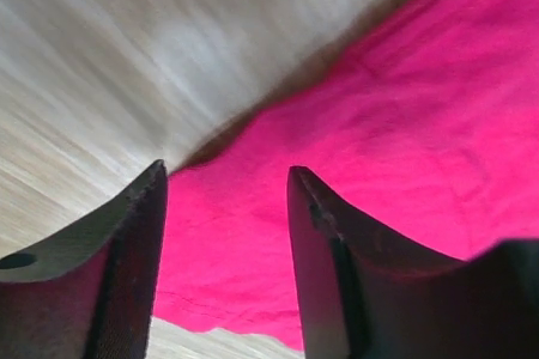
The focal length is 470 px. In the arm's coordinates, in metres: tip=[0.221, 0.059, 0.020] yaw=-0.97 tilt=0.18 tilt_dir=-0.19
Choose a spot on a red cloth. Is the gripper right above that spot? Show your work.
Red cloth: pixel (467, 125)
Going straight down, the gripper lands at: (226, 148)
Gap right in the picture ≈ 0.080 m
Gap up in the picture ≈ 0.007 m
Picture right, in the arm's axes = (cos(yaw), sin(yaw)) = (cos(-0.97), sin(-0.97)) = (0.565, -0.825)
Picture up, in the arm's axes = (-sin(yaw), cos(yaw)) = (0.825, 0.565)
Move = gap right · picture right + gap up · picture up = 0.080 · (0.565, -0.825) + 0.007 · (0.825, 0.565) = (0.051, -0.062) m
Goal = tip + move = (0.221, 0.059) + (0.051, -0.062) = (0.272, -0.003) m
Distance to move = √(0.051² + (-0.062)²) = 0.080 m
Lined up (within 0.02 m)? 0.080 ≥ 0.02, so no
